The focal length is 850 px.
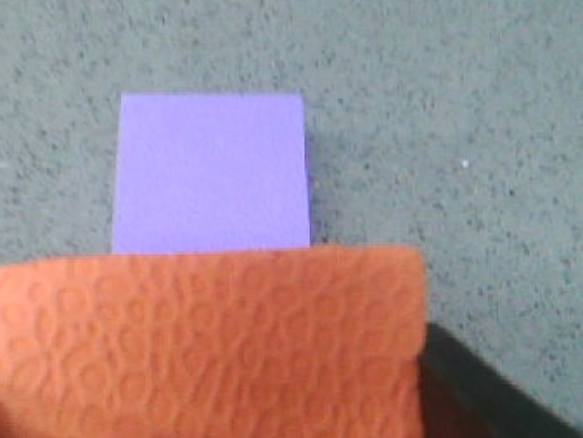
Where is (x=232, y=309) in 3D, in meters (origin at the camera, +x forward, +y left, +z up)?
(0.103, 0.007, -0.011)

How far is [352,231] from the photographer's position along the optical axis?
0.327 meters

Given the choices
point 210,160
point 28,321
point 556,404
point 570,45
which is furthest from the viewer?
point 570,45

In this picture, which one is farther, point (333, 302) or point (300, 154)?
point (300, 154)

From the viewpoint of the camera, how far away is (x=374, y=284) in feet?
0.351

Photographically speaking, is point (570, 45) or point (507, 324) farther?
point (570, 45)

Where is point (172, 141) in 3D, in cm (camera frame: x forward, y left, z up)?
(27.0, 3.8, 2.5)

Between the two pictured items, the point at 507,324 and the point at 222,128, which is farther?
the point at 507,324

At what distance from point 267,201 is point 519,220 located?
11.8 cm

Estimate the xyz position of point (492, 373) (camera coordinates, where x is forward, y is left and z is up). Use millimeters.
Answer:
(103, -23, -18)

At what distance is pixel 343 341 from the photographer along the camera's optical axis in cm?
10.5

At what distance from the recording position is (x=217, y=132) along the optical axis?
273 mm

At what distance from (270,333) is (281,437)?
0.039 ft

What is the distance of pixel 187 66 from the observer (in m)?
0.353

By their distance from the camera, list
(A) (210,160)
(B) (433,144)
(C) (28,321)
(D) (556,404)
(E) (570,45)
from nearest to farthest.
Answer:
(C) (28,321), (A) (210,160), (D) (556,404), (B) (433,144), (E) (570,45)

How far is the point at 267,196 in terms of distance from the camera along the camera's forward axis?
26.4 centimetres

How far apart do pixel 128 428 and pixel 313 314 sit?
2.6cm

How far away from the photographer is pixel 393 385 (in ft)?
0.346

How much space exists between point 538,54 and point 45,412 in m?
0.317

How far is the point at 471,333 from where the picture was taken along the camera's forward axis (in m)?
0.314

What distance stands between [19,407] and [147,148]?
178 millimetres

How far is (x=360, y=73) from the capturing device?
35.8 centimetres

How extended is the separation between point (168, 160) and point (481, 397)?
184 millimetres
